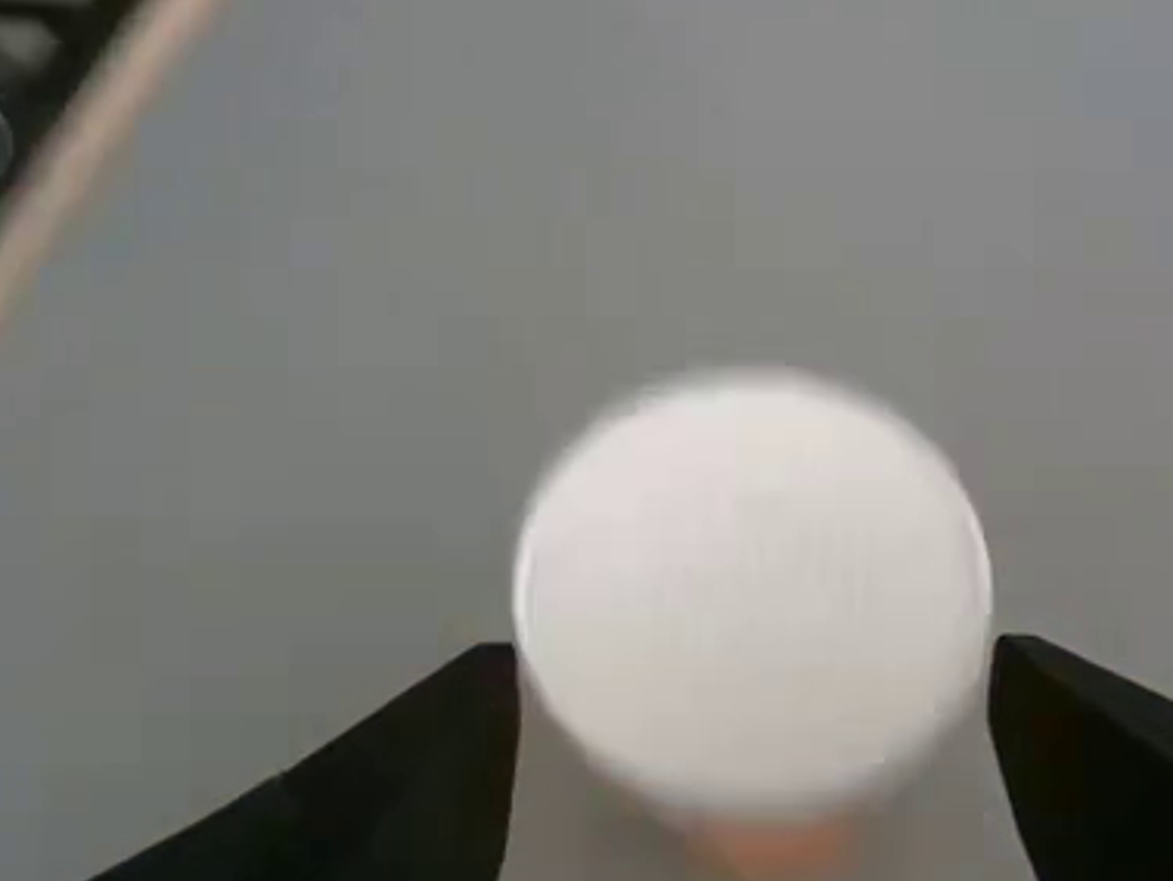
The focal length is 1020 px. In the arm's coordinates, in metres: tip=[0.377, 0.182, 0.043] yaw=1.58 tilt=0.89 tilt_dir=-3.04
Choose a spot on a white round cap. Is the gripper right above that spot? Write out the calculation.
White round cap: pixel (749, 603)
Going straight down, the gripper lands at: (788, 702)
Offset right in the image ≈ -0.004 m
Offset up in the image ≈ 0.007 m
Image right, in the arm's axes = (cos(yaw), sin(yaw)) = (cos(1.58), sin(1.58)) = (-0.009, 1.000)
Image up, in the arm's axes = (-sin(yaw), cos(yaw)) = (-1.000, -0.009)
Move = offset right × image right + offset up × image up = -0.004 × (-0.009, 1.000) + 0.007 × (-1.000, -0.009) = (-0.007, -0.004) m
Target = tip + move = (0.377, 0.182) + (-0.007, -0.004) = (0.370, 0.178) m
Length of the move = √((-0.007)² + (-0.004)²) = 0.008 m
Lined up (within 0.02 m)? 0.008 < 0.02, so yes
